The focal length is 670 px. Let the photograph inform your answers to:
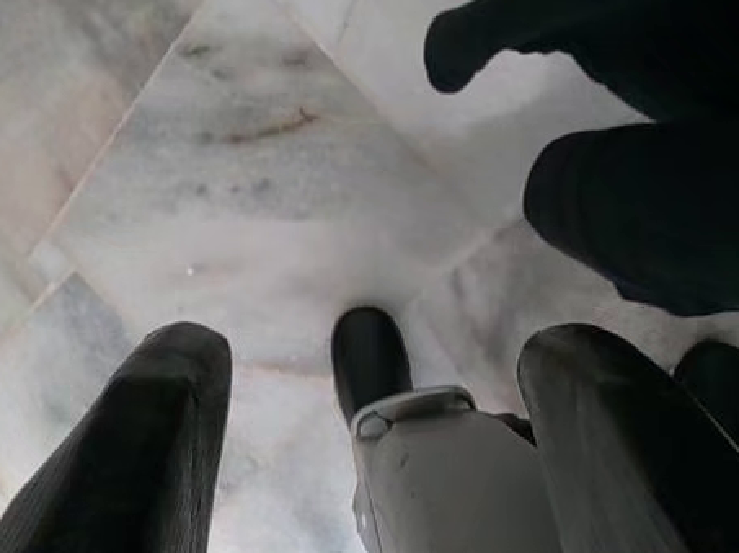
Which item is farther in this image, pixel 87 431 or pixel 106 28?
pixel 106 28

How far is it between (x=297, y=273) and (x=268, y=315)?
5.1cm

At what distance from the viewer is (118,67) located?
633 millimetres

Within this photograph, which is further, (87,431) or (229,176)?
(229,176)

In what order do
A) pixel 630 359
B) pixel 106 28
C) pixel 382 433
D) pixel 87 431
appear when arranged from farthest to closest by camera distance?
pixel 106 28 → pixel 382 433 → pixel 630 359 → pixel 87 431

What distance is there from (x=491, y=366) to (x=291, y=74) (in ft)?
1.120

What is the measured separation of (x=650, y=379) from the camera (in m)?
0.081

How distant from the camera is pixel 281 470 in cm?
64.5

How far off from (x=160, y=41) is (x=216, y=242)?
0.652 ft

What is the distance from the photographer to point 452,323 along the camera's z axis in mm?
647

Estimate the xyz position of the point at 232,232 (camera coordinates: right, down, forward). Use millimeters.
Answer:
(-133, -42, 640)

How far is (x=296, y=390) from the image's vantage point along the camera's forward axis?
0.645 m

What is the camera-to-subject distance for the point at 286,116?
638mm

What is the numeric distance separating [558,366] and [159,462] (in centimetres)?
5.4

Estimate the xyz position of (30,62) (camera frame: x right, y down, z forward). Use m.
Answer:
(-0.328, -0.207, 0.631)

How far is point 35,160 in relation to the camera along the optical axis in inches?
24.98

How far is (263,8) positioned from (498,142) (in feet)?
0.842

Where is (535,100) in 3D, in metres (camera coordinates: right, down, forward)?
(0.156, -0.165, 0.638)

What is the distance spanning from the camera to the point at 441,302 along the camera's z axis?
64.6cm

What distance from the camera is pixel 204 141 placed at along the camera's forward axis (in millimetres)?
638

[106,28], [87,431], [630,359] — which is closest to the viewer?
[87,431]

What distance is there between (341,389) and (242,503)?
15.9 centimetres
